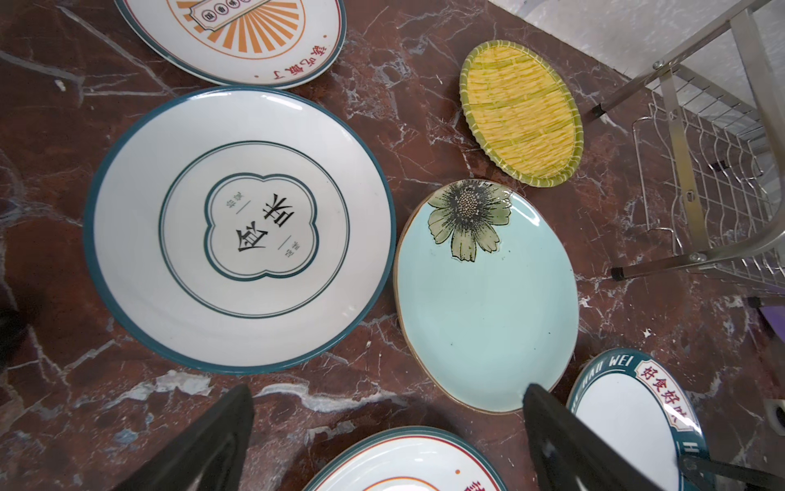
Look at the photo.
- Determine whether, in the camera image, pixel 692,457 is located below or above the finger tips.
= below
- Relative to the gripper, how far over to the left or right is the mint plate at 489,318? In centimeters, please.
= right 9.6
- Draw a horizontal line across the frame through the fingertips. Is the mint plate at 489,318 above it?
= yes
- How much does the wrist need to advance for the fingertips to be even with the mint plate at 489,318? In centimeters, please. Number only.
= 14.3
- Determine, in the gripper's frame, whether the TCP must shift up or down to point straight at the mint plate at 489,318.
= down
